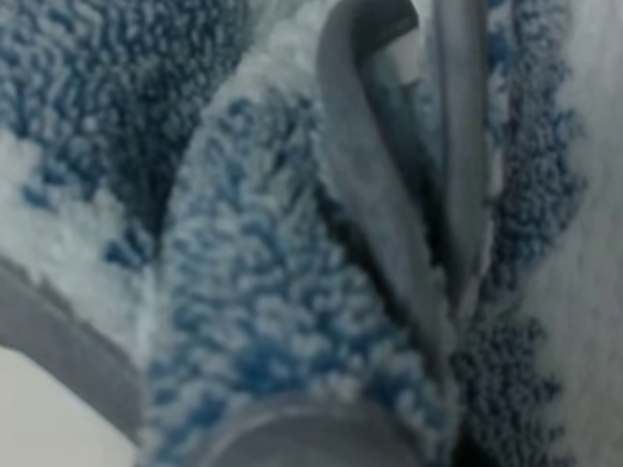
### I'd like the distance from the camera to the spot at pixel (61, 449).
197 mm.

### What distance is the spot at pixel (14, 446) from the camera at?
195 mm.

### What's the z-distance of the spot at pixel (7, 386) from the camera?
194 mm.

### How far away does the spot at pixel (14, 443) sit from the point where this was shot?
195 mm.

### need distance the spot at pixel (61, 449) to the spot at pixel (14, 443)
10 mm.

